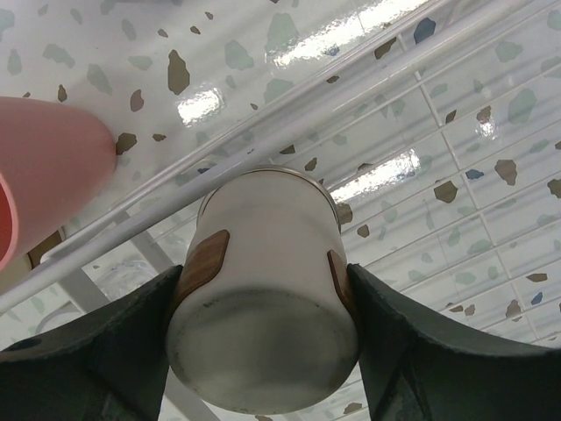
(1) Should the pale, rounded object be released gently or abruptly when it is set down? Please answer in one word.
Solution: Gently
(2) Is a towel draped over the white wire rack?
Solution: No, there is none.
(3) What's the distance from my viewpoint to pixel 509,224, in cm? A rough figure will do.
Solution: Pixel 509,224 is at a depth of 24 centimeters.
(4) distance from camera to pixel 440,172, in cm? A rough figure will do.
Solution: From the viewpoint of this photo, pixel 440,172 is 23 centimeters away.
(5) distance camera the coral-red cup seen at 44,184
Answer in cm. A rough figure will do.
Solution: Measured from the camera, the coral-red cup seen at 44,184 is 15 centimeters away.
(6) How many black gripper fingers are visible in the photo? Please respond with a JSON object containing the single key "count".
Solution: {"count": 2}
